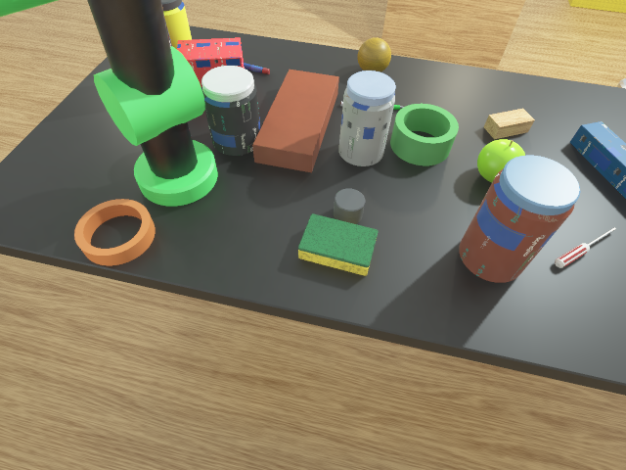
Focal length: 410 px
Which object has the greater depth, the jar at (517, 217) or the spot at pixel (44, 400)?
The spot at pixel (44, 400)

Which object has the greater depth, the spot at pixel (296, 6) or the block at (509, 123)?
The spot at pixel (296, 6)

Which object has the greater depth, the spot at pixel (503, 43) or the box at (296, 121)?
The spot at pixel (503, 43)

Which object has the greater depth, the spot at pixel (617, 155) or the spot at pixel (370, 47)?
The spot at pixel (370, 47)

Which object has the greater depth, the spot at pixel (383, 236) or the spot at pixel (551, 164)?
The spot at pixel (383, 236)

